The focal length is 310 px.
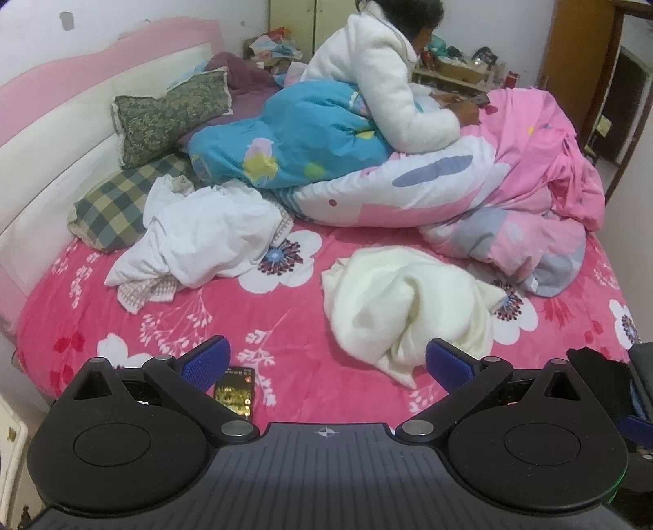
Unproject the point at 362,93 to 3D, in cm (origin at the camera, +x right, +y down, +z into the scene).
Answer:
(9.4, -47.5, 72.7)

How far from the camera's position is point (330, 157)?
718 millimetres

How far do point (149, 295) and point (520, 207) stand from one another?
1.073 meters

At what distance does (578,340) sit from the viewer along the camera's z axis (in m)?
0.624

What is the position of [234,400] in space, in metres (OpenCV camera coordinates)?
(-0.176, 0.250, 0.520)

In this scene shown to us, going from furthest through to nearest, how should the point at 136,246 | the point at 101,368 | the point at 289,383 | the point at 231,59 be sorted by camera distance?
the point at 231,59
the point at 136,246
the point at 289,383
the point at 101,368

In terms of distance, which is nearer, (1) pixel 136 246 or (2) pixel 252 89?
(1) pixel 136 246

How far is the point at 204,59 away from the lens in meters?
1.077

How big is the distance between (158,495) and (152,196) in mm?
992

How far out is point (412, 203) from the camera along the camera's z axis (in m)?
0.707

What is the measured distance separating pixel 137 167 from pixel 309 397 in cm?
93.7

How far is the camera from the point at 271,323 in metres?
0.640

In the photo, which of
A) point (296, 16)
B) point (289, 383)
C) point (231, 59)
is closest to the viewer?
point (289, 383)

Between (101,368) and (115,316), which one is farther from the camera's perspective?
(115,316)

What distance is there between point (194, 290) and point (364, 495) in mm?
721

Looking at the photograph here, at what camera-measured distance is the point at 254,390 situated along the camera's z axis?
54.3 cm

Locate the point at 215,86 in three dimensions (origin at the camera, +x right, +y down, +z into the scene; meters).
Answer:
(-0.436, -0.708, 0.975)

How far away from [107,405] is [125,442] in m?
0.018

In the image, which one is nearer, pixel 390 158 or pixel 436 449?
pixel 436 449

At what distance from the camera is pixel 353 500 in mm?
44

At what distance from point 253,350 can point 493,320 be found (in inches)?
22.58

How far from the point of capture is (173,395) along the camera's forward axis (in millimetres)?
74

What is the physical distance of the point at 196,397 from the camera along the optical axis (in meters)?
0.075
